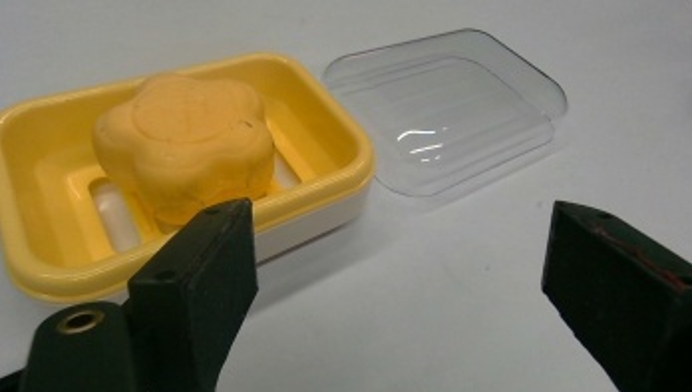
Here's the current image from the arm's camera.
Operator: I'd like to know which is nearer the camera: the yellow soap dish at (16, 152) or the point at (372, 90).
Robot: the yellow soap dish at (16, 152)
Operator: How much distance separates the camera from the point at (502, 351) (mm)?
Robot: 164 millimeters
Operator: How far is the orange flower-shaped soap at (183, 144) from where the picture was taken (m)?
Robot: 0.151 meters
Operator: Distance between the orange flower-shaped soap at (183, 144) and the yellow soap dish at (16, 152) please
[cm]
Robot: 6.7 centimeters
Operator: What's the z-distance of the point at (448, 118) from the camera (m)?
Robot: 0.255 meters
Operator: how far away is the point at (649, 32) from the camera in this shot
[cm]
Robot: 37.6 centimeters
